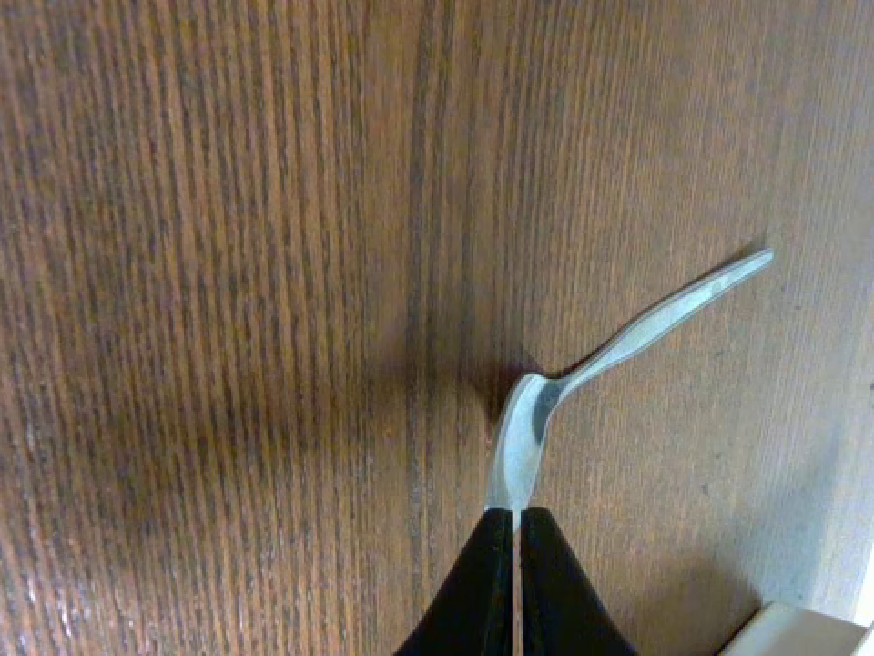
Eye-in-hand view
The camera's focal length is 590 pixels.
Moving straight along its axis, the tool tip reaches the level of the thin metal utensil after 4.2cm.
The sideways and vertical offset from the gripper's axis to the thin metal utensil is 0.5cm to the right and 0.2cm up.
